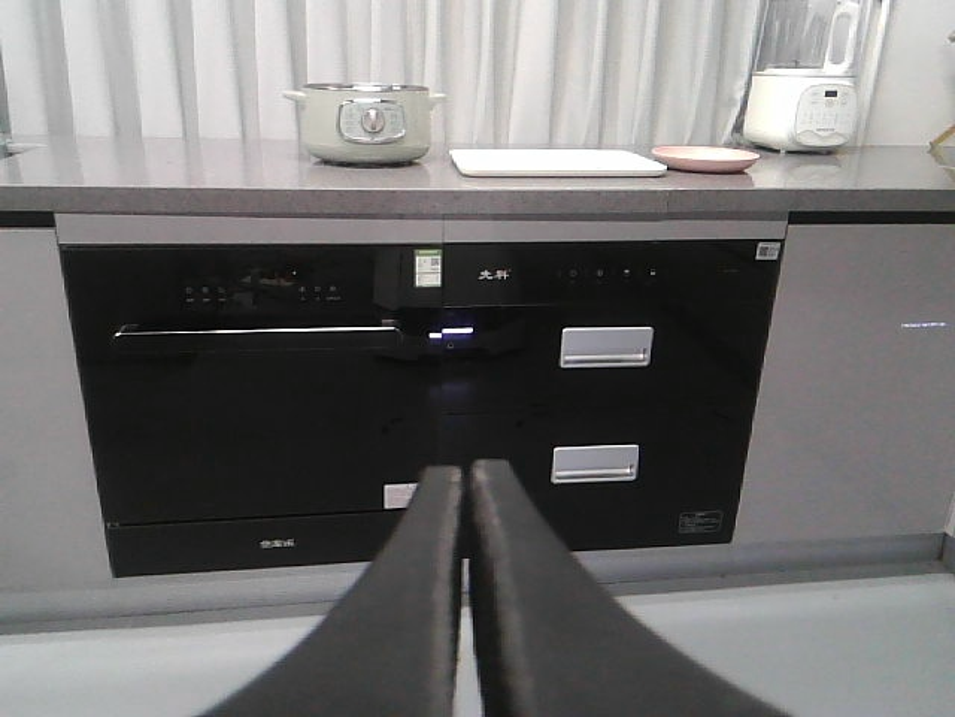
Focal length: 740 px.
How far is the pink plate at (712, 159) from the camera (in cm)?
131.7
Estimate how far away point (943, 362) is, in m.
1.397
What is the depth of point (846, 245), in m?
1.289
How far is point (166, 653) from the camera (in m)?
1.336
